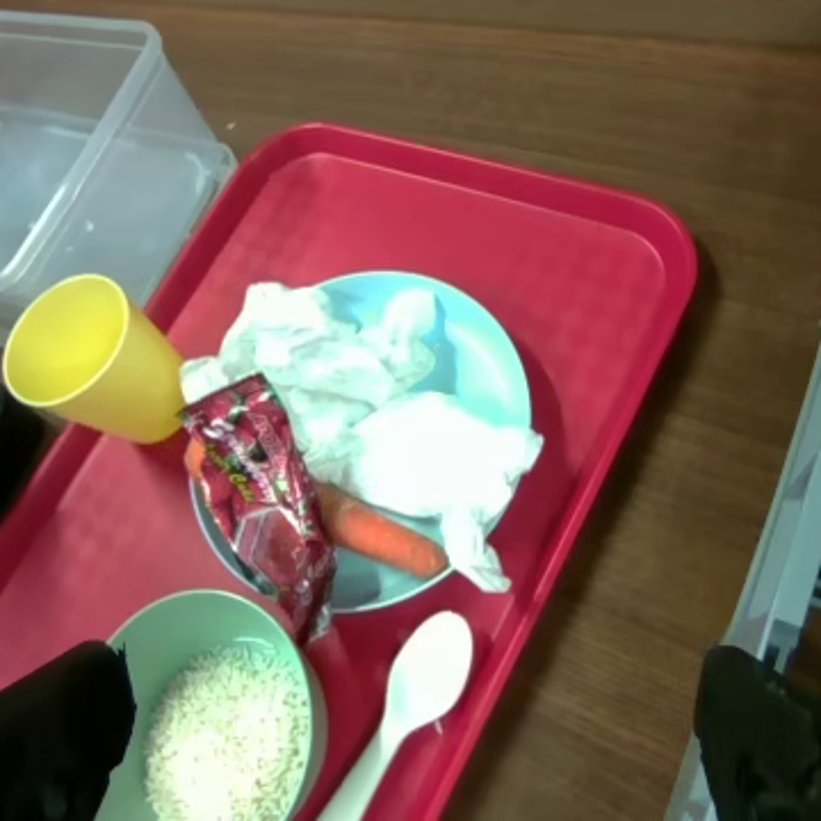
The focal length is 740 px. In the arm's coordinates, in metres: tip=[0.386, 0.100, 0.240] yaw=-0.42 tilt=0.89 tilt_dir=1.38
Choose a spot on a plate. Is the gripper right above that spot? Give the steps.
Plate: at (477, 375)
Spot straight below the gripper: (566, 726)
Offset right in the picture ≈ -0.032 m
Offset up in the picture ≈ 0.167 m
Picture right, in the arm's axes = (cos(yaw), sin(yaw)) = (cos(-0.42), sin(-0.42)) = (0.913, -0.408)
Picture up, in the arm's axes = (-sin(yaw), cos(yaw)) = (0.408, 0.913)
Move = offset right * picture right + offset up * picture up = -0.032 * (0.913, -0.408) + 0.167 * (0.408, 0.913) = (0.039, 0.166) m
New position = tip + move = (0.386, 0.100) + (0.039, 0.166) = (0.425, 0.266) m
Length of the move = sqrt(0.039^2 + 0.166^2) = 0.171 m
Lined up (within 0.02 m)? 0.171 >= 0.02, so no
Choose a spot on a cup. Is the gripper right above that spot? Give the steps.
Cup: at (112, 372)
Spot straight below the gripper: (566, 726)
Offset right in the picture ≈ -0.203 m
Offset up in the picture ≈ 0.160 m
Picture right, in the arm's axes = (cos(yaw), sin(yaw)) = (cos(-0.42), sin(-0.42)) = (0.913, -0.408)
Picture up, in the arm's axes = (-sin(yaw), cos(yaw)) = (0.408, 0.913)
Move = offset right * picture right + offset up * picture up = -0.203 * (0.913, -0.408) + 0.160 * (0.408, 0.913) = (-0.120, 0.229) m
New position = tip + move = (0.386, 0.100) + (-0.120, 0.229) = (0.266, 0.329) m
Length of the move = sqrt((-0.120)^2 + 0.229^2) = 0.259 m
Lined up (within 0.02 m)? 0.259 >= 0.02, so no
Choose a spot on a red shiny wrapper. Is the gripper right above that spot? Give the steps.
Red shiny wrapper: at (256, 480)
Spot straight below the gripper: (566, 726)
Offset right in the picture ≈ -0.135 m
Offset up in the picture ≈ 0.108 m
Picture right, in the arm's axes = (cos(yaw), sin(yaw)) = (cos(-0.42), sin(-0.42)) = (0.913, -0.408)
Picture up, in the arm's axes = (-sin(yaw), cos(yaw)) = (0.408, 0.913)
Move = offset right * picture right + offset up * picture up = -0.135 * (0.913, -0.408) + 0.108 * (0.408, 0.913) = (-0.079, 0.154) m
New position = tip + move = (0.386, 0.100) + (-0.079, 0.154) = (0.307, 0.254) m
Length of the move = sqrt((-0.079)^2 + 0.154^2) = 0.173 m
Lined up (within 0.02 m)? 0.173 >= 0.02, so no
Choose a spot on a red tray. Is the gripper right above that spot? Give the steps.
Red tray: at (347, 201)
Spot straight below the gripper: (566, 726)
Offset right in the picture ≈ -0.112 m
Offset up in the picture ≈ 0.304 m
Picture right, in the arm's axes = (cos(yaw), sin(yaw)) = (cos(-0.42), sin(-0.42)) = (0.913, -0.408)
Picture up, in the arm's axes = (-sin(yaw), cos(yaw)) = (0.408, 0.913)
Move = offset right * picture right + offset up * picture up = -0.112 * (0.913, -0.408) + 0.304 * (0.408, 0.913) = (0.022, 0.323) m
New position = tip + move = (0.386, 0.100) + (0.022, 0.323) = (0.408, 0.423) m
Length of the move = sqrt(0.022^2 + 0.323^2) = 0.324 m
Lined up (within 0.02 m)? 0.324 >= 0.02, so no
